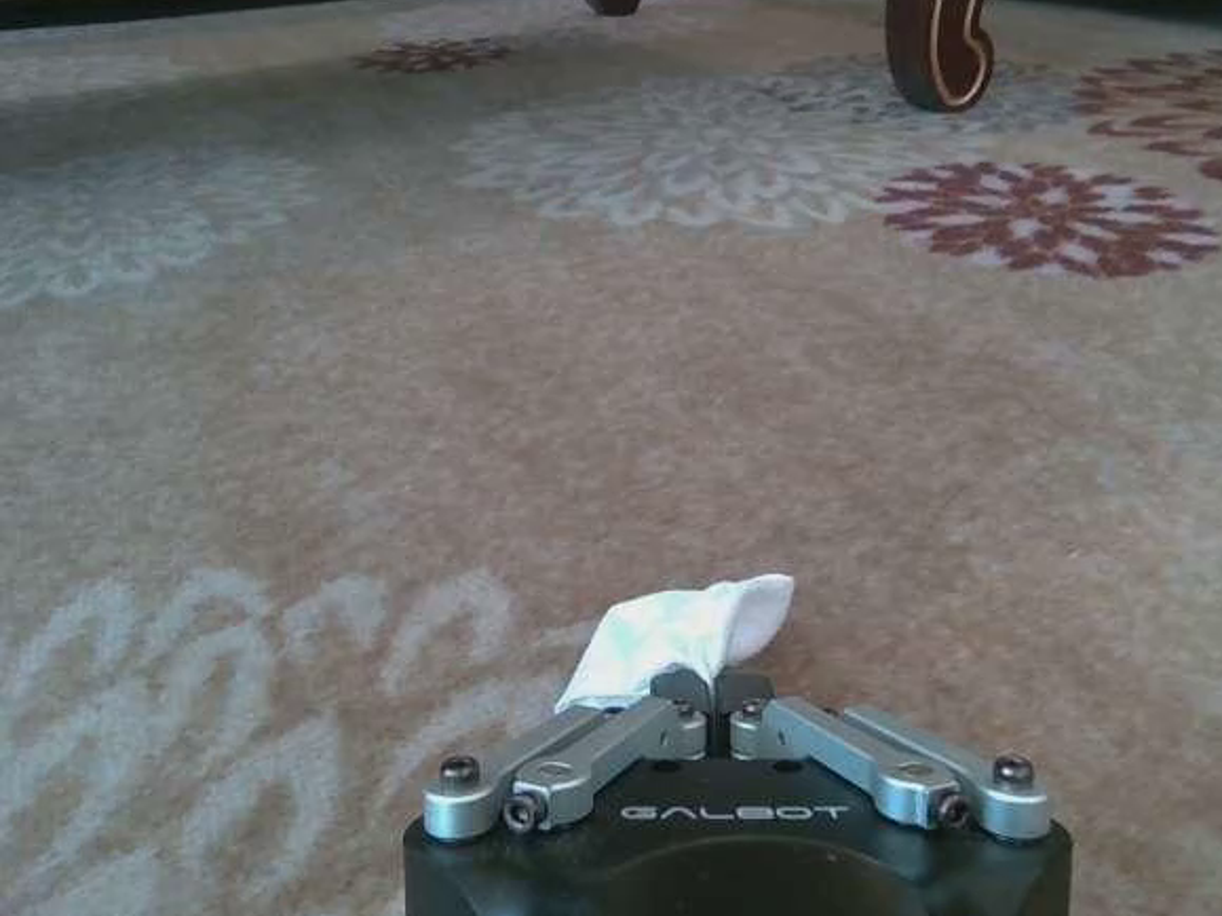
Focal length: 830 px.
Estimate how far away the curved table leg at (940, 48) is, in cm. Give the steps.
Physical span ≈ 9.7 cm
Edge pixels: (887, 48), (993, 48)
Apparent span = 993 - 887 = 106 px
Depth = focal length * physical span / apparent span = 830 * 9.7 / 106 = 76.0 cm
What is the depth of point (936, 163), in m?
0.630
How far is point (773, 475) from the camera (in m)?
0.330
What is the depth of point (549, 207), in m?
0.579
